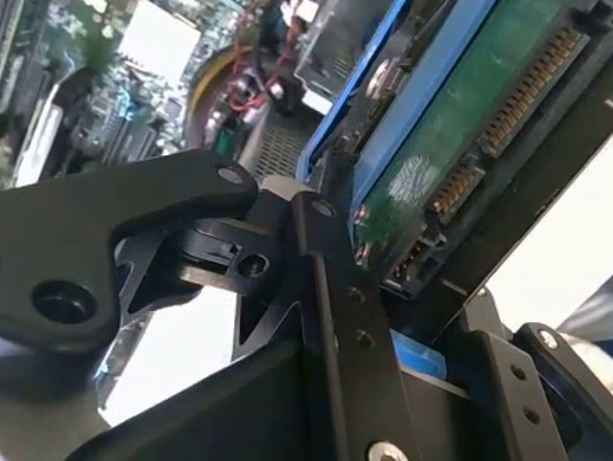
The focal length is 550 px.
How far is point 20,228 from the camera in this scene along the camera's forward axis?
73 mm

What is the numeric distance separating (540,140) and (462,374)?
0.044m

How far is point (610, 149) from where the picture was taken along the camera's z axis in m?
0.447

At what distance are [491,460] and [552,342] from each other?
4.3cm

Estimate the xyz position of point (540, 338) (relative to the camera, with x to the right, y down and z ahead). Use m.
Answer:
(0.049, 0.023, 0.111)

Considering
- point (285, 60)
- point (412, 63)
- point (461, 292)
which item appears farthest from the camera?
point (285, 60)

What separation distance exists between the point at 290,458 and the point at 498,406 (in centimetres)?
3.5

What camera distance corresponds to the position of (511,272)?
519mm

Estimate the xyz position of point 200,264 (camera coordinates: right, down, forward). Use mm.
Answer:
(-19, 6, 102)

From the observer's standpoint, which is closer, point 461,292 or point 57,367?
point 57,367

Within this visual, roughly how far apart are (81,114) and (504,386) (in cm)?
42.1

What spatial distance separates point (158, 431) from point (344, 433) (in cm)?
2.1

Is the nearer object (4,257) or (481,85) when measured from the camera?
(4,257)

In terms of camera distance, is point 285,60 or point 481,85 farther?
point 285,60

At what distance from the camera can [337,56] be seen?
10.94 inches

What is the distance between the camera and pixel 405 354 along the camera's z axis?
10.3 centimetres

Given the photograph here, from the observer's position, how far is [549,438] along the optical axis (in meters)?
0.079

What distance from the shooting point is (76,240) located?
7.5cm

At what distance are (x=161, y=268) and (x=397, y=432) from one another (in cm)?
5.2

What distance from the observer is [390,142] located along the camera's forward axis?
4.81 inches

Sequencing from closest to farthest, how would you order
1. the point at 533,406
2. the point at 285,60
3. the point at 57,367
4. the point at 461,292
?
the point at 57,367 < the point at 533,406 < the point at 461,292 < the point at 285,60

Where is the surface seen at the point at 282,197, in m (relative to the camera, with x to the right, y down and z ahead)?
(-0.005, -0.007, 0.117)

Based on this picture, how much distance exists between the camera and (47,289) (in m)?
0.068
